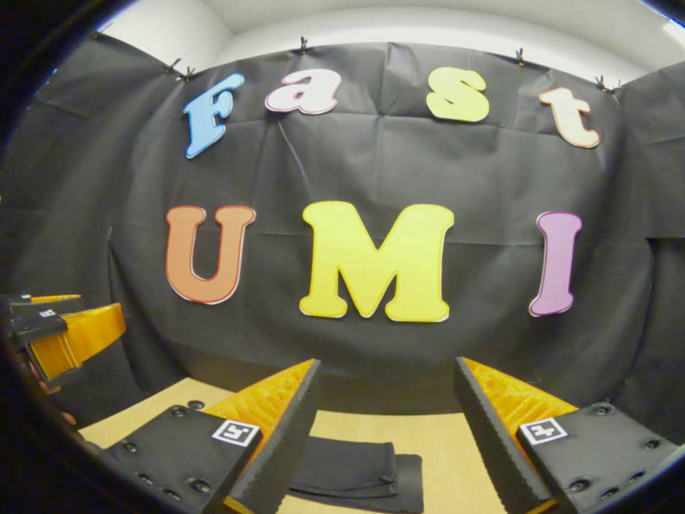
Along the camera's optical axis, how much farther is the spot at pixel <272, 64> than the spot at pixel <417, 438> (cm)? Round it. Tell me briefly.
The spot at pixel <272, 64> is farther by 8 cm.
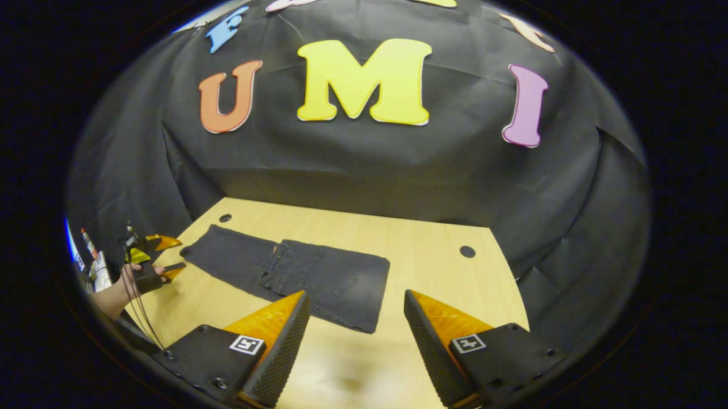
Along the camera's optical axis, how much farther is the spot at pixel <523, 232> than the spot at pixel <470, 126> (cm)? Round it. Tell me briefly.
The spot at pixel <523, 232> is farther by 5 cm.
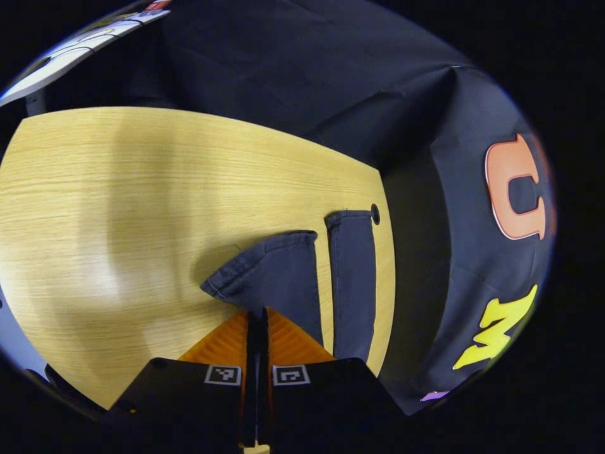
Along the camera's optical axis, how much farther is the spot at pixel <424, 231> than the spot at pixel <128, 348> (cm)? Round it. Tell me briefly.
The spot at pixel <424, 231> is farther by 41 cm.
